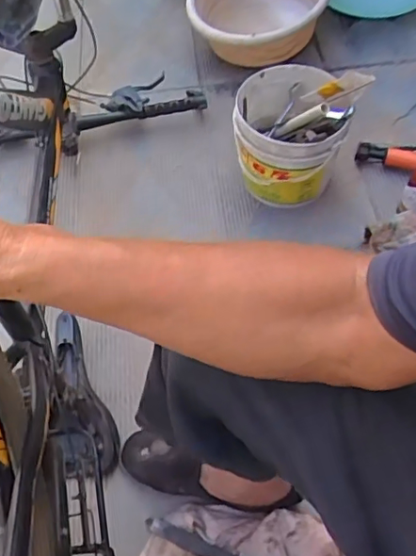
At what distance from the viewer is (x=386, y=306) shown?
0.335m

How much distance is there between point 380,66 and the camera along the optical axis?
4.175 feet

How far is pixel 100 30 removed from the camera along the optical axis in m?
1.338

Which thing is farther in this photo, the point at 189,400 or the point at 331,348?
the point at 189,400

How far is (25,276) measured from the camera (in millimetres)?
301

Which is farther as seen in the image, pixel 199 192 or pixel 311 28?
pixel 311 28

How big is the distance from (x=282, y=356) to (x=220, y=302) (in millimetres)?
56

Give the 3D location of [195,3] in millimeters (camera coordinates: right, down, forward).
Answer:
(-29, -622, 1229)

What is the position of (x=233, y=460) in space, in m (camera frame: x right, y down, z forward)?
(0.021, 0.150, 0.465)

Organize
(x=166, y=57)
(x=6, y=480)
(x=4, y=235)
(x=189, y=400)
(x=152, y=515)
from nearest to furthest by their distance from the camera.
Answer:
1. (x=4, y=235)
2. (x=189, y=400)
3. (x=6, y=480)
4. (x=152, y=515)
5. (x=166, y=57)

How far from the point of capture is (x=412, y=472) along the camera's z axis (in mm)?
412

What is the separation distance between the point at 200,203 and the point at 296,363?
2.485 ft

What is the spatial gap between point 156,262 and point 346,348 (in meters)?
0.131

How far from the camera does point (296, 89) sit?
1.027m

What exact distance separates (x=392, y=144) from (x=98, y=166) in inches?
23.87

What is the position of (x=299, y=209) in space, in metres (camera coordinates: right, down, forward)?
(0.175, -0.132, 1.070)

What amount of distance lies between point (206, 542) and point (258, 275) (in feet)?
1.852

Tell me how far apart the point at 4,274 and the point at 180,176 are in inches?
33.63

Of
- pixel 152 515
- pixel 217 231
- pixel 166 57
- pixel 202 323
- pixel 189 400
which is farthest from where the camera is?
pixel 166 57

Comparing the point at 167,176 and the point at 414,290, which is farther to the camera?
the point at 167,176

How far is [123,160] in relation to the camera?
115.1 cm

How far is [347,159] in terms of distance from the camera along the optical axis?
1.112 m

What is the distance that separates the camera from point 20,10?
809mm
